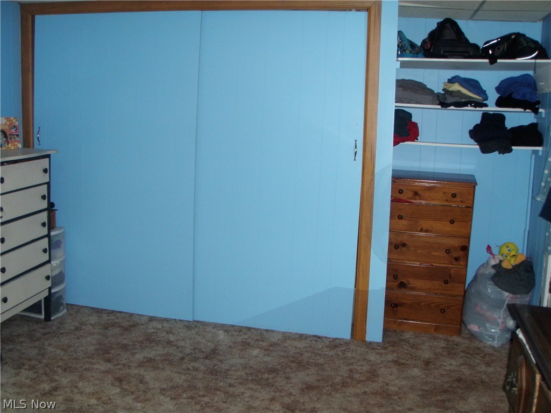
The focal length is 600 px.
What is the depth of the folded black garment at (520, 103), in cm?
404.2
